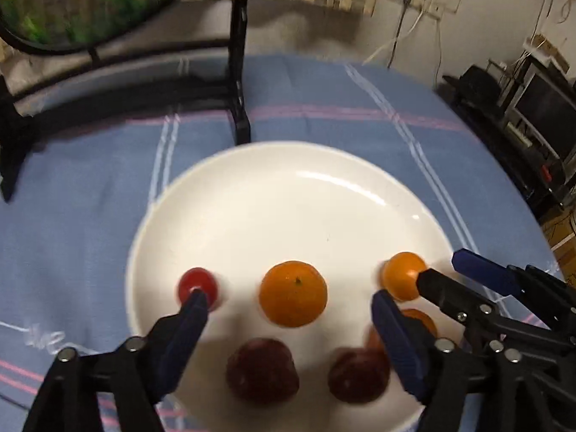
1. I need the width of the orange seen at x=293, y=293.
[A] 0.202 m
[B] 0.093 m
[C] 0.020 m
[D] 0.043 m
[D]
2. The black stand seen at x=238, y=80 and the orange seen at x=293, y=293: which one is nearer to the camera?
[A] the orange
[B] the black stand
[A]
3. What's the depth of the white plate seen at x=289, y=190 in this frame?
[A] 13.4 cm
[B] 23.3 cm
[B]
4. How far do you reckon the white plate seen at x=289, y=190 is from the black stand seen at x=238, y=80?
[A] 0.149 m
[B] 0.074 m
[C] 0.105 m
[A]
